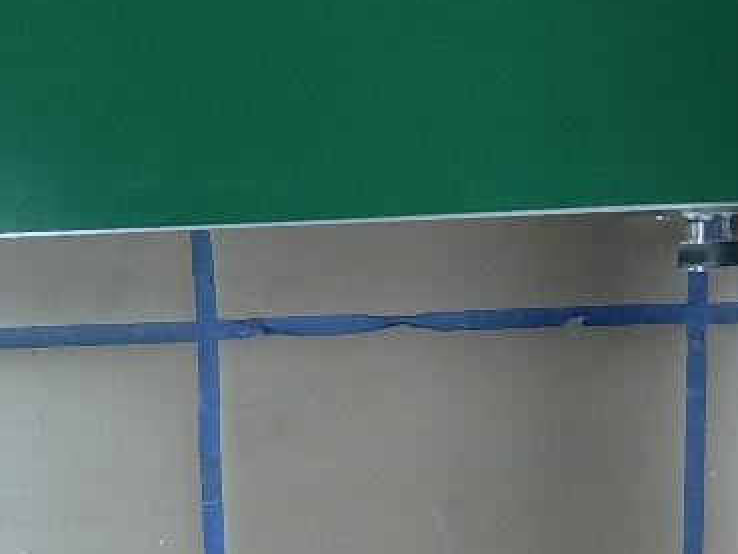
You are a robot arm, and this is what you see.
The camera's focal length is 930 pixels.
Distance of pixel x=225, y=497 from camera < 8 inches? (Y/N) N
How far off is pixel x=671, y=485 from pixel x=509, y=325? 4.5 inches
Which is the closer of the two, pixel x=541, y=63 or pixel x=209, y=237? pixel x=541, y=63
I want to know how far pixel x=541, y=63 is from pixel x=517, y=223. 3.8 inches
